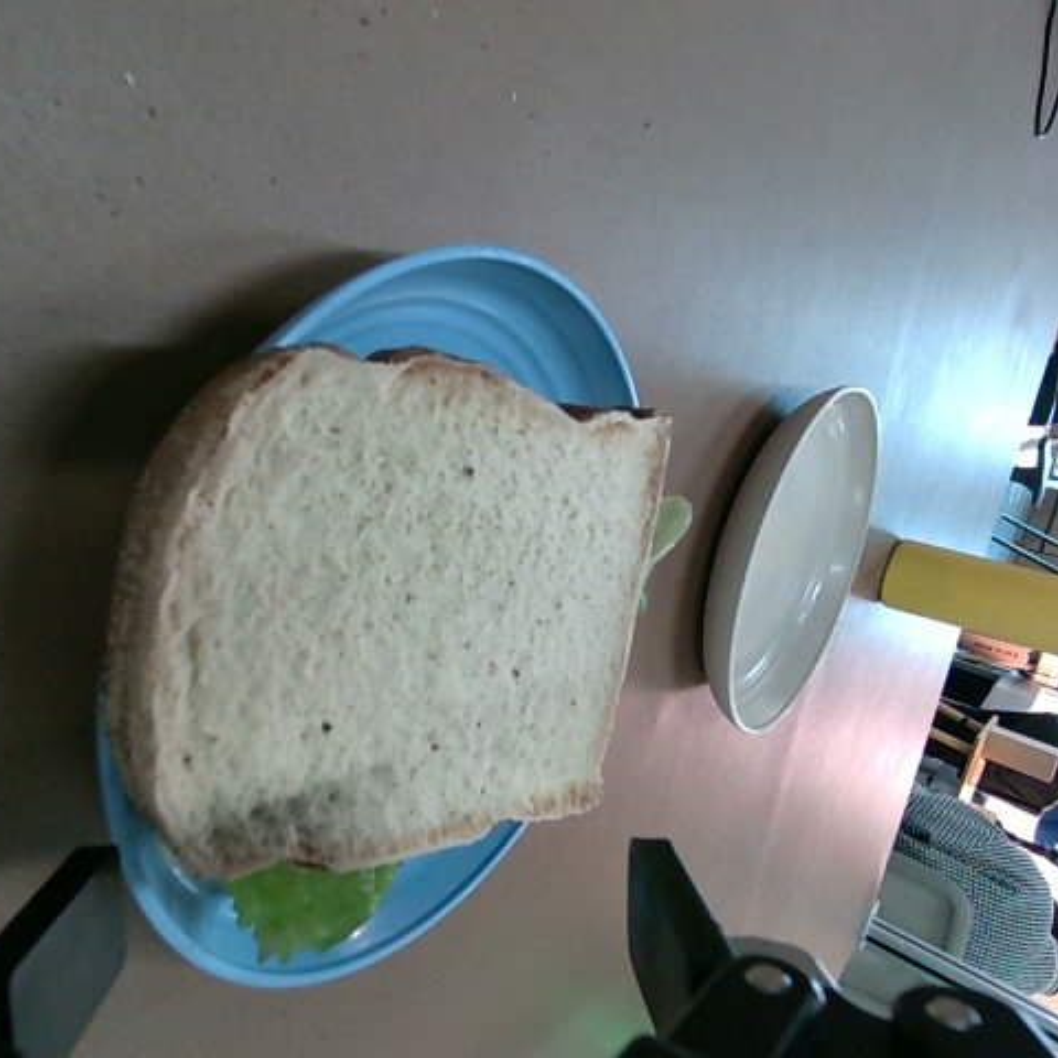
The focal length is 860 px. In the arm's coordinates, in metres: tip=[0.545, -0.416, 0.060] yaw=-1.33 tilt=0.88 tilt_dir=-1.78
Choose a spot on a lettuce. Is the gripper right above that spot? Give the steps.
Lettuce: pixel (307, 904)
Where the gripper would land: (343, 835)
Error right in the picture ~ -0.002 m
Error up in the picture ~ -0.025 m
Picture right, in the arm's axes = (cos(yaw), sin(yaw)) = (cos(-1.33), sin(-1.33)) = (0.238, -0.971)
Picture up, in the arm's axes = (-sin(yaw), cos(yaw)) = (0.971, 0.238)
Move = error right * picture right + error up * picture up = -0.002 * (0.238, -0.971) + (-0.025) * (0.971, 0.238) = (-0.025, -0.004) m
New position = tip + move = (0.545, -0.416) + (-0.025, -0.004) = (0.520, -0.420) m
Length of the move = sqrt((-0.025)**2 + (-0.004)**2) = 0.025 m
Lined up (within 0.02 m)? 0.025 >= 0.02, so no
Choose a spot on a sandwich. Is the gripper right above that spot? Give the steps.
Sandwich: pixel (384, 618)
Where the gripper would land: (343, 835)
Error right in the picture ~ 0.017 m
Error up in the picture ~ 0.042 m
Picture right, in the arm's axes = (cos(yaw), sin(yaw)) = (cos(-1.33), sin(-1.33)) = (0.238, -0.971)
Picture up, in the arm's axes = (-sin(yaw), cos(yaw)) = (0.971, 0.238)
Move = error right * picture right + error up * picture up = 0.017 * (0.238, -0.971) + 0.042 * (0.971, 0.238) = (0.045, -0.007) m
New position = tip + move = (0.545, -0.416) + (0.045, -0.007) = (0.590, -0.423) m
Length of the move = sqrt(0.045**2 + (-0.007)**2) = 0.046 m
Lined up (within 0.02 m)? 0.046 >= 0.02, so no
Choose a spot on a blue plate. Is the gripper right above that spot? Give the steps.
Blue plate: pixel (472, 298)
Where the gripper would land: (343, 835)
Error right in the picture ~ 0.091 m
Error up in the picture ~ 0.090 m
Picture right, in the arm's axes = (cos(yaw), sin(yaw)) = (cos(-1.33), sin(-1.33)) = (0.238, -0.971)
Picture up, in the arm's axes = (-sin(yaw), cos(yaw)) = (0.971, 0.238)
Move = error right * picture right + error up * picture up = 0.091 * (0.238, -0.971) + 0.090 * (0.971, 0.238) = (0.109, -0.067) m
New position = tip + move = (0.545, -0.416) + (0.109, -0.067) = (0.654, -0.483) m
Length of the move = sqrt(0.109**2 + (-0.067)**2) = 0.128 m
Lined up (within 0.02 m)? 0.128 >= 0.02, so no
